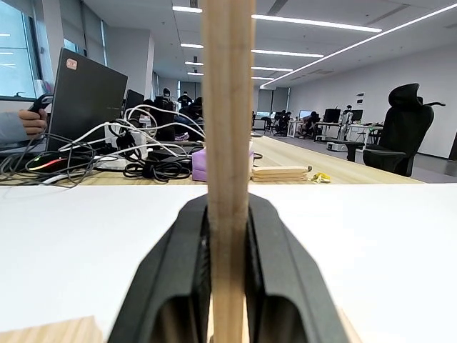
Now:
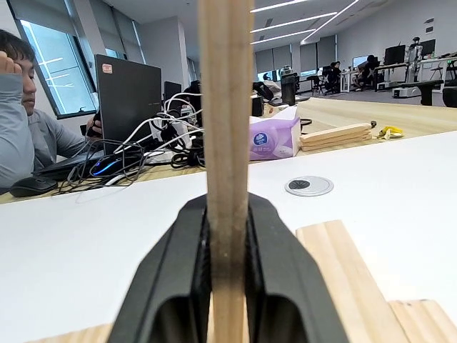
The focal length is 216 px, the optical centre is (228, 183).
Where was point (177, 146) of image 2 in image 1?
[132, 156]
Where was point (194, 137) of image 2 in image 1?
[151, 150]
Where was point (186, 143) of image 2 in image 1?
[142, 155]
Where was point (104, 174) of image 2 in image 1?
[43, 170]
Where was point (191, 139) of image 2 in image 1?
[148, 151]
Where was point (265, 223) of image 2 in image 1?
on the gripper
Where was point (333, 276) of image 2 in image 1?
hidden
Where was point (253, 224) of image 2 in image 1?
on the gripper
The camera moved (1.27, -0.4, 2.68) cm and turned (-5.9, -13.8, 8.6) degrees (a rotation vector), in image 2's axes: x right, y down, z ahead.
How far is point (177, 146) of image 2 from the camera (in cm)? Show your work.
Same point in image 1: (132, 156)
Lens distortion: small
Corrected for the turn = (132, 156) rotated by (5.9, 13.8, -8.6) degrees = (184, 146)
Shift in x = 184 - 177 = 7 px, too small to triangulate
Estimated depth ≈ 53.1 cm
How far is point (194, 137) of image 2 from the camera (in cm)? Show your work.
Same point in image 1: (151, 150)
Lens distortion: small
Corrected for the turn = (151, 150) rotated by (5.9, 13.8, -8.6) degrees = (200, 137)
Shift in x = 200 - 194 = 6 px, too small to triangulate
Estimated depth ≈ 50.9 cm
